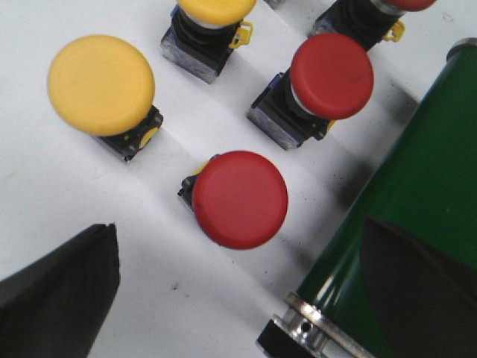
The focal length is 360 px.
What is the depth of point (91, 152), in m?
0.203
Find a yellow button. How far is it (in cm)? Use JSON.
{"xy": [101, 86], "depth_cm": 13.6}
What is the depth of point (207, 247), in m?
0.209
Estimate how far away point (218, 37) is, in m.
0.181
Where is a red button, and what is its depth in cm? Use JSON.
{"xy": [239, 194], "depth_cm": 14.1}
